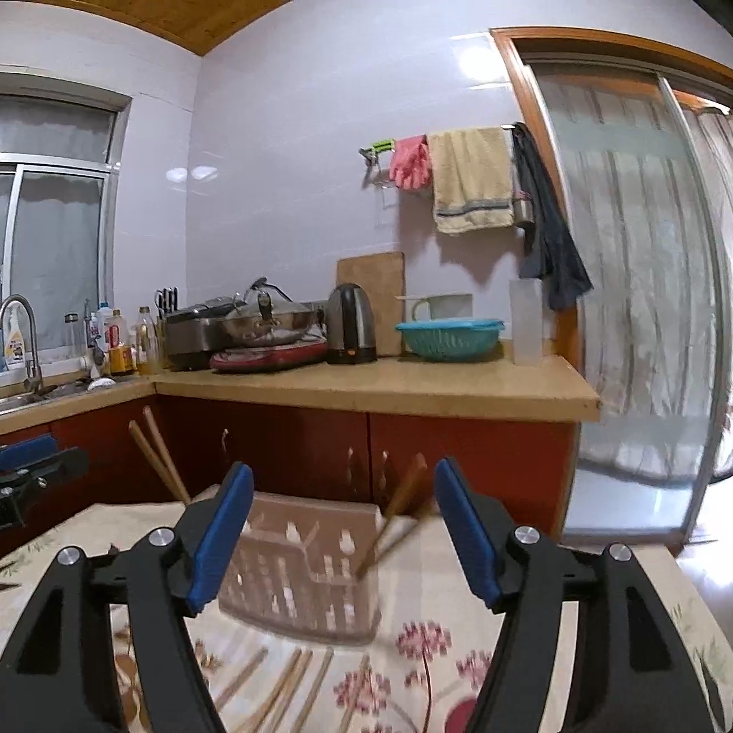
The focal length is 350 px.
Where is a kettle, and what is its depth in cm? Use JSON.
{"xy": [350, 319], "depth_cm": 93.8}
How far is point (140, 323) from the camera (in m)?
1.173
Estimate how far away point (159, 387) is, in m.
0.962
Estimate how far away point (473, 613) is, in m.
0.299
